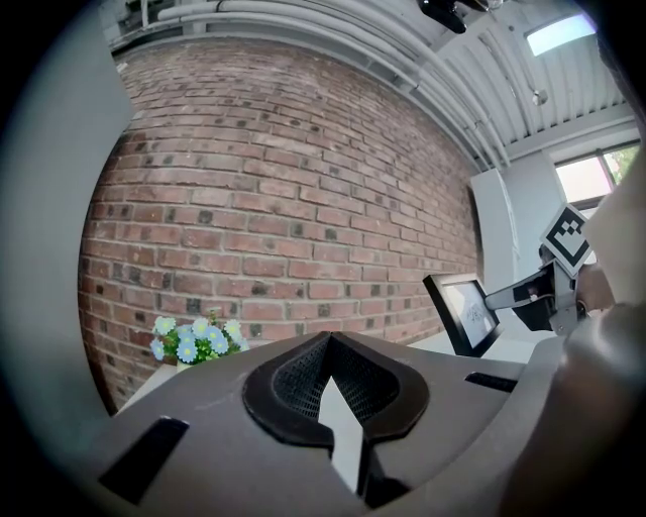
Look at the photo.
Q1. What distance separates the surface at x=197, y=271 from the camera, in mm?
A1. 321 millimetres

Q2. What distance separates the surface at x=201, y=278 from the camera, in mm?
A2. 324 millimetres

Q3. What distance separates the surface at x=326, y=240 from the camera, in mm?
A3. 459 millimetres

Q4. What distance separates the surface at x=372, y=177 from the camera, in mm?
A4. 554 millimetres

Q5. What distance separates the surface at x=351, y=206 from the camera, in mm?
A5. 503 millimetres

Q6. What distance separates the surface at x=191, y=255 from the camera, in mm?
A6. 317 millimetres

